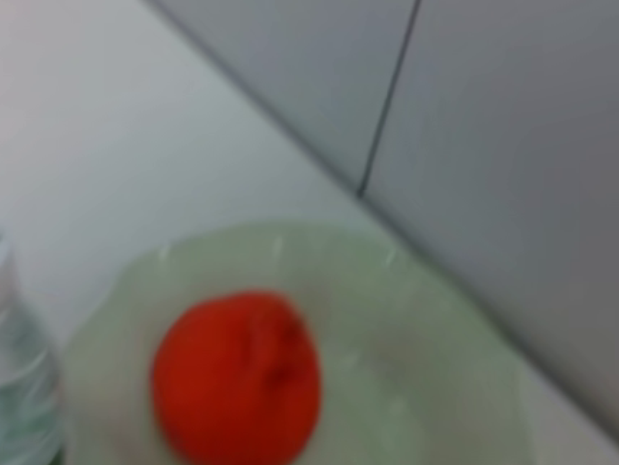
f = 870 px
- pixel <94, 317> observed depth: 15.9 in
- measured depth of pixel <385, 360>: 18.7 in
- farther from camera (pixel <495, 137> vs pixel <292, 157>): Pixel <292, 157>
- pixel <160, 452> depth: 16.6 in
